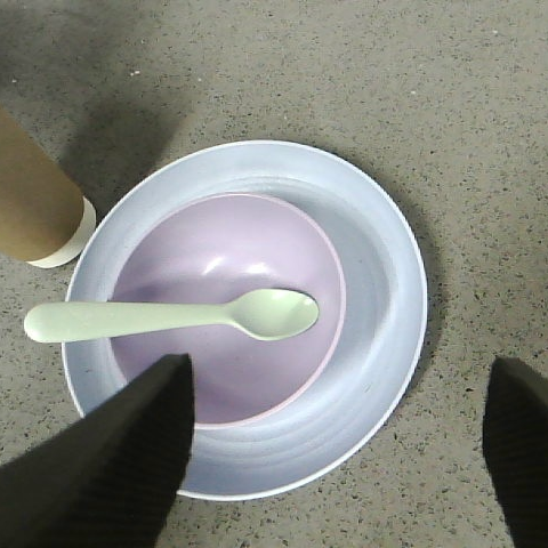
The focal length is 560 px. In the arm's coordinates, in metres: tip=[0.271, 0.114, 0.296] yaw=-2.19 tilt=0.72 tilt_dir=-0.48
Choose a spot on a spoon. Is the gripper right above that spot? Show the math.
Spoon: at (271, 314)
Spot straight below the gripper: (377, 433)
Error right in the image ≈ -0.064 m
Error up in the image ≈ 0.069 m
Image right, in the arm's axes = (cos(yaw), sin(yaw)) = (cos(-2.19), sin(-2.19)) = (-0.580, -0.814)
Image up, in the arm's axes = (-sin(yaw), cos(yaw)) = (0.814, -0.580)
Move = error right × image right + error up × image up = -0.064 × (-0.580, -0.814) + 0.069 × (0.814, -0.580) = (0.093, 0.012) m
Goal = tip + move = (0.271, 0.114) + (0.093, 0.012) = (0.364, 0.126) m
Distance to move = √(0.093² + 0.012²) = 0.094 m
Lined up (within 0.02 m)? 0.094 ≥ 0.02, so no
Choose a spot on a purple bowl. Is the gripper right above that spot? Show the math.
Purple bowl: at (227, 246)
Spot straight below the gripper: (377, 433)
Error right in the image ≈ -0.094 m
Error up in the image ≈ 0.113 m
Image right, in the arm's axes = (cos(yaw), sin(yaw)) = (cos(-2.19), sin(-2.19)) = (-0.580, -0.814)
Image up, in the arm's axes = (-sin(yaw), cos(yaw)) = (0.814, -0.580)
Move = error right × image right + error up × image up = -0.094 × (-0.580, -0.814) + 0.113 × (0.814, -0.580) = (0.147, 0.011) m
Goal = tip + move = (0.271, 0.114) + (0.147, 0.011) = (0.418, 0.125) m
Distance to move = √(0.147² + 0.011²) = 0.147 m
Lined up (within 0.02 m)? 0.147 ≥ 0.02, so no
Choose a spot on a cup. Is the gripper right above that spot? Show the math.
Cup: at (35, 216)
Spot straight below the gripper: (377, 433)
Error right in the image ≈ -0.204 m
Error up in the image ≈ 0.125 m
Image right, in the arm's axes = (cos(yaw), sin(yaw)) = (cos(-2.19), sin(-2.19)) = (-0.580, -0.814)
Image up, in the arm's axes = (-sin(yaw), cos(yaw)) = (0.814, -0.580)
Move = error right × image right + error up × image up = -0.204 × (-0.580, -0.814) + 0.125 × (0.814, -0.580) = (0.220, 0.094) m
Goal = tip + move = (0.271, 0.114) + (0.220, 0.094) = (0.491, 0.208) m
Distance to move = √(0.220² + 0.094²) = 0.239 m
Lined up (within 0.02 m)? 0.239 ≥ 0.02, so no
